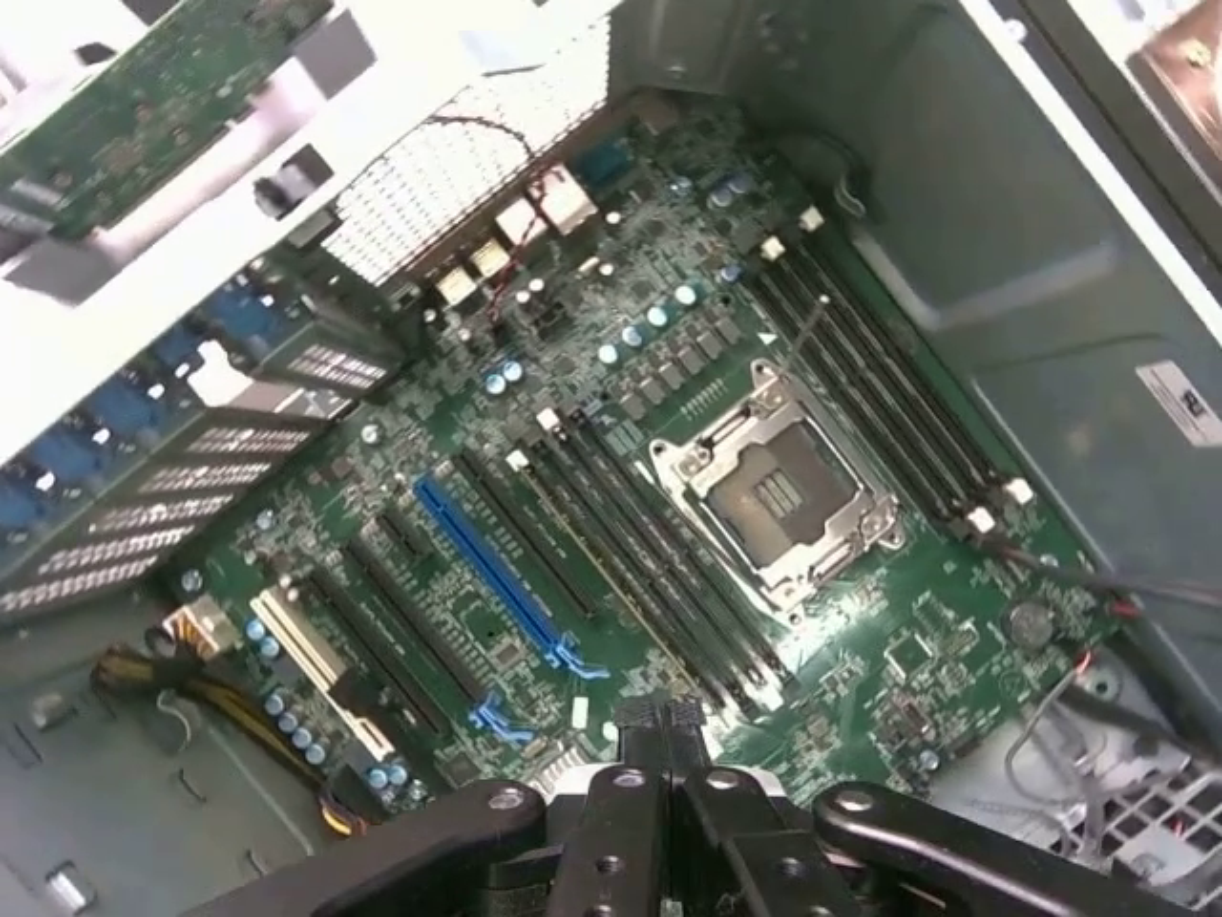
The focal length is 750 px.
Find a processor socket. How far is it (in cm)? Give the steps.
Pixel: (774, 486)
Opposite edges: (722, 419), (839, 568)
Size in pixels = sqrt((839 - 722)^2 + (568 - 419)^2) = 189 px
Physical size: about 8.1 cm
Depth = focal length * physical size / size in pixels = 750 * 8.1 / 189 = 32.1 cm
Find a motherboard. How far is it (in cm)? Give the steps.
Pixel: (673, 459)
Opposite edges: (362, 776), (916, 334)
Size in pixels = sqrt((916 - 362)^2 + (776 - 334)^2) = 709 px
Physical size: about 30.5 cm
Depth = focal length * physical size / size in pixels = 750 * 30.5 / 709 = 32.3 cm
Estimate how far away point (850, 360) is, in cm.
32.0
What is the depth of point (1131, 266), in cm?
19.8
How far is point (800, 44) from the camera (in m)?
0.256
